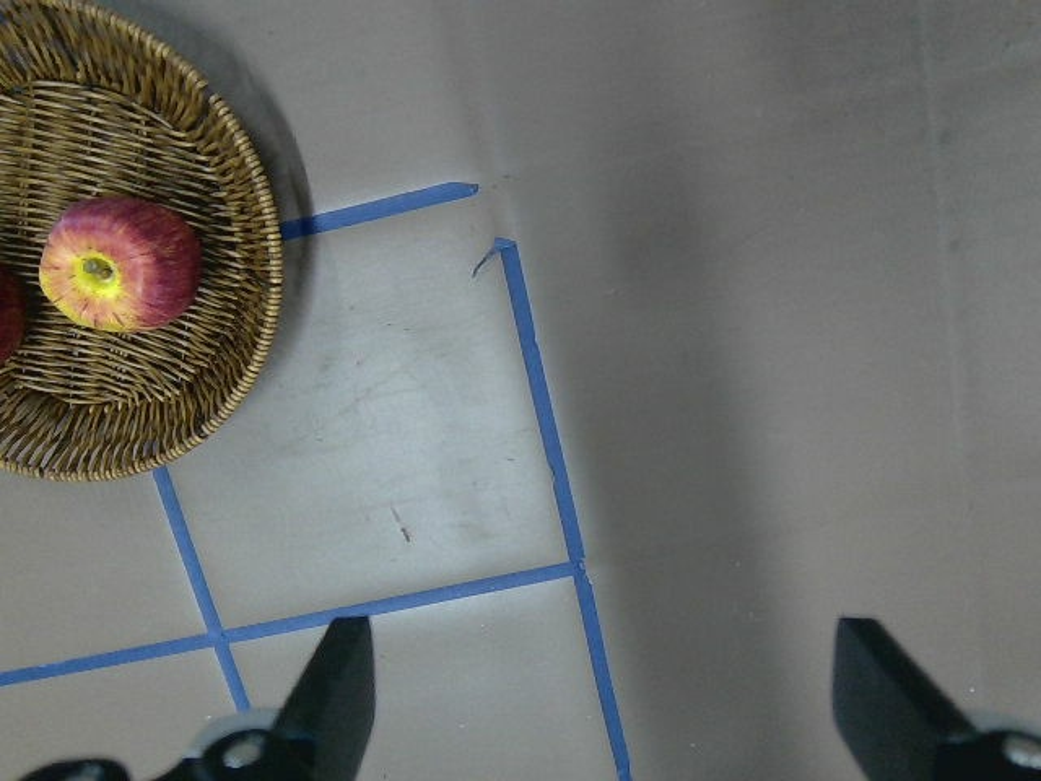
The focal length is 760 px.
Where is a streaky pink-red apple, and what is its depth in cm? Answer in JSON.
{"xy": [121, 264], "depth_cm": 35.6}
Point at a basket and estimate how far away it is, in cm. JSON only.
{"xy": [106, 114], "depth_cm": 40.5}
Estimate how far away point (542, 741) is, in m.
0.503
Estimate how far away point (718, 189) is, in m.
0.413
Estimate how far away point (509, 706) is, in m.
0.497
